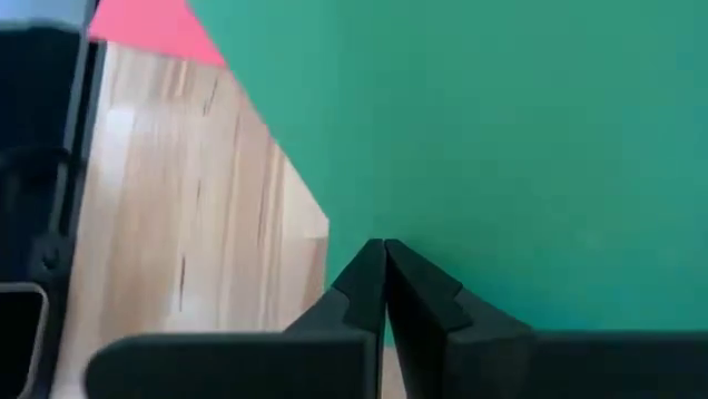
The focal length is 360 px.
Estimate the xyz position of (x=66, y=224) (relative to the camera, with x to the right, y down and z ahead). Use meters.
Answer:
(-0.120, 0.010, 0.150)

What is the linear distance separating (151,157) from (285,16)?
76 millimetres

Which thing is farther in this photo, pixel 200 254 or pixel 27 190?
pixel 27 190

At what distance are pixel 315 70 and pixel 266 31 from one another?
0.028m

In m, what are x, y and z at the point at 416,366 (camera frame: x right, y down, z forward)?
(0.013, 0.034, 0.073)

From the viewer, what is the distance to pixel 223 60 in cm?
14.2

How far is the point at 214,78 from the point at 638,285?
6.06 inches

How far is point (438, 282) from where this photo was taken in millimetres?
76

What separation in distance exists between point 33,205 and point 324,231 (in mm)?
136

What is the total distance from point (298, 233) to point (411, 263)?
46 millimetres

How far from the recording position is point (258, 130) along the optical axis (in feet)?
0.430

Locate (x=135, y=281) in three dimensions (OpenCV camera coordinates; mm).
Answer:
(-82, 31, 134)

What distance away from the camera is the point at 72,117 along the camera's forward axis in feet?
0.530

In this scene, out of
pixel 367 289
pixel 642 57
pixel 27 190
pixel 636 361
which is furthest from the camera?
pixel 27 190

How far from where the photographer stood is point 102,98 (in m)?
0.158

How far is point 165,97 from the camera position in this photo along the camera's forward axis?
0.147m

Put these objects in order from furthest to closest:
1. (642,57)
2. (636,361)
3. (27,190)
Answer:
1. (27,190)
2. (642,57)
3. (636,361)

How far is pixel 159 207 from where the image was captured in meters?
0.137

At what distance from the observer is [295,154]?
12.5 cm

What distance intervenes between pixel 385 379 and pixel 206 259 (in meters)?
0.072

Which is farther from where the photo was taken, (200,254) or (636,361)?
(200,254)

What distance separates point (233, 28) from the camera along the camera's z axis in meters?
0.143

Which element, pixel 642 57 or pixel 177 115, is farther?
pixel 177 115
